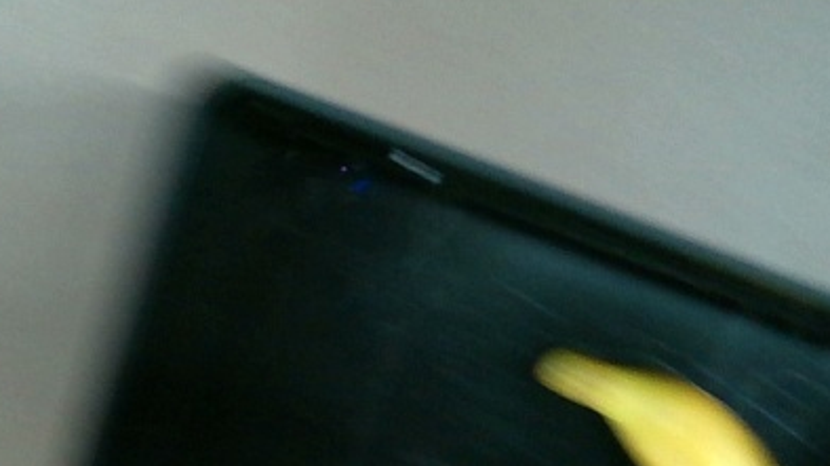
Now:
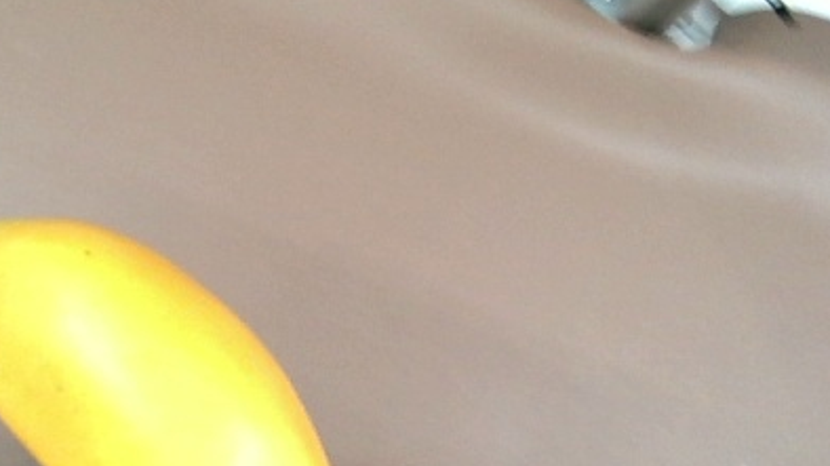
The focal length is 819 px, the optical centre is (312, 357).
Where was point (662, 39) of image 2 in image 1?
out of view
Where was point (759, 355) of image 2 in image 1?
out of view
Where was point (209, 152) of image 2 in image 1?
out of view
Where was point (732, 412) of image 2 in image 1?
out of view
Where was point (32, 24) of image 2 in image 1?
out of view
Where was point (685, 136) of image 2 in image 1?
out of view
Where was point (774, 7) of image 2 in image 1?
out of view
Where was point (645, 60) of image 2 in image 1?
out of view
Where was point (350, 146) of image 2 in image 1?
out of view
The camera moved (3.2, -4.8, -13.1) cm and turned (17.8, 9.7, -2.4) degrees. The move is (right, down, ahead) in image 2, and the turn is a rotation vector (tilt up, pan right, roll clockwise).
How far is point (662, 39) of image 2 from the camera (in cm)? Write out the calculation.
Same point in image 1: out of view, so can't triangulate
Depth by eye: about 48.5 cm
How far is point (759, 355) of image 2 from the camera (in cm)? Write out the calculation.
Same point in image 1: out of view, so can't triangulate
Depth by eye: about 47.7 cm
